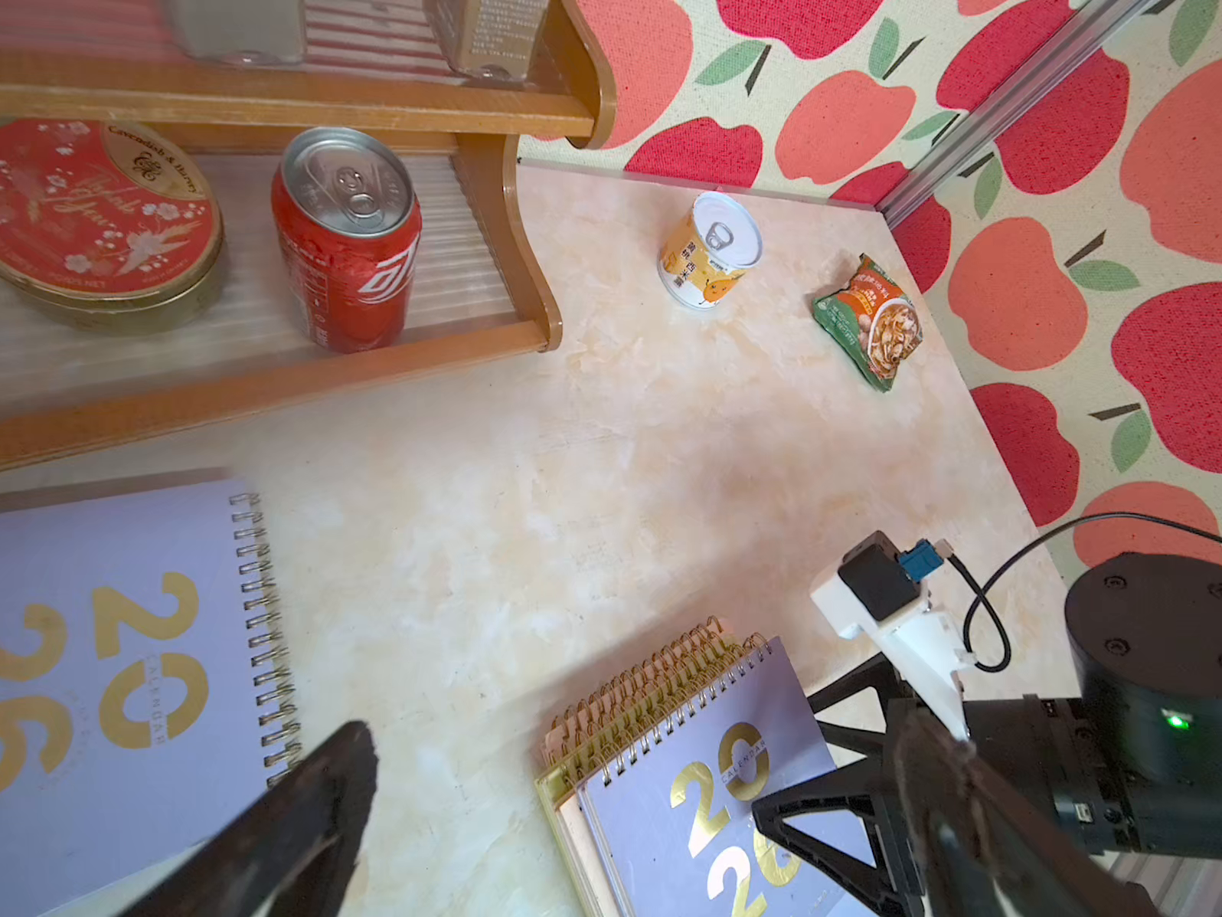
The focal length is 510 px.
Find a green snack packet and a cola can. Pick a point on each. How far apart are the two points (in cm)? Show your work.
Green snack packet: pixel (869, 317), depth: about 55.7 cm
Cola can: pixel (348, 215), depth: about 23.1 cm
Gap in the image plane: about 38.9 cm
Depth gap = 55.7 - 23.1 = 32.6 cm
Straight-line distance = sqrt(gap in the image plane^2 + depth gap^2) = sqrt(38.9^2 + 32.6^2) = 50.8 cm
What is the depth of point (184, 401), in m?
0.258
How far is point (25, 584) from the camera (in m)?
0.218
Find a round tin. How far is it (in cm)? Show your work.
Location: (710, 250)
Opposite edges: (676, 227), (741, 276)
Size in pixels = sqrt((741 - 676)^2 + (276 - 227)^2) = 81 px
Real size: about 7.0 cm
Distance = focal length * real size / size in pixels = 510 * 7.0 / 81 = 44.1 cm
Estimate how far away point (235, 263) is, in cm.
31.3
